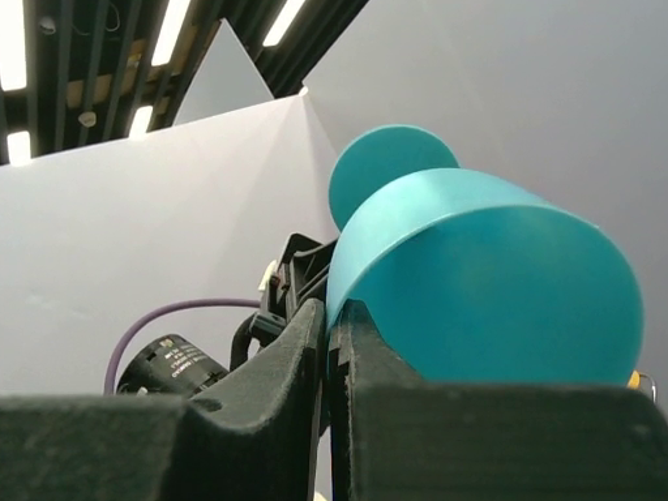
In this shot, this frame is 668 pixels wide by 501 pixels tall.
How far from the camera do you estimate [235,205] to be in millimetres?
1024

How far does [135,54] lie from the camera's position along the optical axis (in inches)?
110.41

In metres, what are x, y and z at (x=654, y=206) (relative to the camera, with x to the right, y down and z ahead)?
(0.449, -0.061, 0.692)

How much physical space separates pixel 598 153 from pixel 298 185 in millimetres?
595

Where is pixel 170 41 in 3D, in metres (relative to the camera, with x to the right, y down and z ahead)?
(-0.860, -1.103, 2.730)

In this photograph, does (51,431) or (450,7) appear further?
(450,7)

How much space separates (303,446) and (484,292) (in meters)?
0.11

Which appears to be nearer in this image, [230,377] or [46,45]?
[230,377]

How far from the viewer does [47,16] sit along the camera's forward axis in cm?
227.0

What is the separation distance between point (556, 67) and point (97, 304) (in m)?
0.82

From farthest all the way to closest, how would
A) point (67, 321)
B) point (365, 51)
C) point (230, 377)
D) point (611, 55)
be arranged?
1. point (365, 51)
2. point (67, 321)
3. point (611, 55)
4. point (230, 377)

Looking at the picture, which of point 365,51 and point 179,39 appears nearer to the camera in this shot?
point 365,51

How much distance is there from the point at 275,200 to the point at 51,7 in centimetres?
185.6

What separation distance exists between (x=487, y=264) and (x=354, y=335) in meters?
0.09

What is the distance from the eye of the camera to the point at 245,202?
1036 mm

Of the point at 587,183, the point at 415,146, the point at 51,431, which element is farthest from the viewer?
the point at 587,183

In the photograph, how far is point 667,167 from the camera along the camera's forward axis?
0.66m

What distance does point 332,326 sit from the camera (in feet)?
0.42

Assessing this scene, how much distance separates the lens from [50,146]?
3.20 m

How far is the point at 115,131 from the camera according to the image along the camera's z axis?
3.35 m

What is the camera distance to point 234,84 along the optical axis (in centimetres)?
132.5

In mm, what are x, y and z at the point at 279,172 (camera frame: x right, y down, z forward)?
(-113, -164, 1091)

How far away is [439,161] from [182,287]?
2.473 feet
